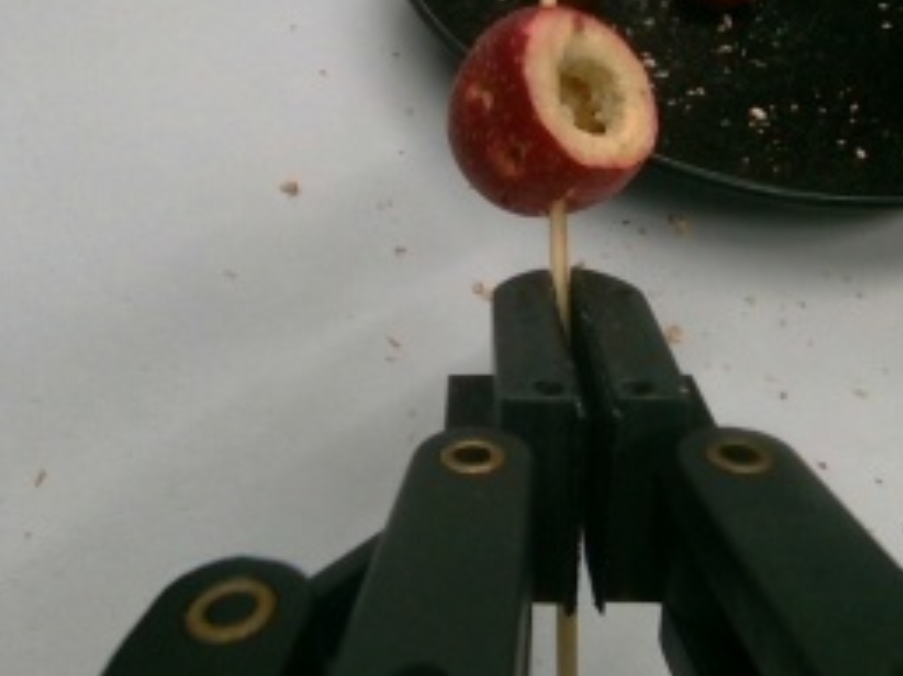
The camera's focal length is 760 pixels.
(1) Does the red cored fruit at (551, 117) have to move farther from or closer to the camera to get to the black round plate at (866, 92)?
Solution: Farther.
(2) right or left: where does the black round plate at (866, 92) have to go to get to the red cored fruit at (551, 117)?
Solution: Left.
(3) Is the red cored fruit at (551, 117) more than 50 millimeters wide? True or false?
Solution: False.
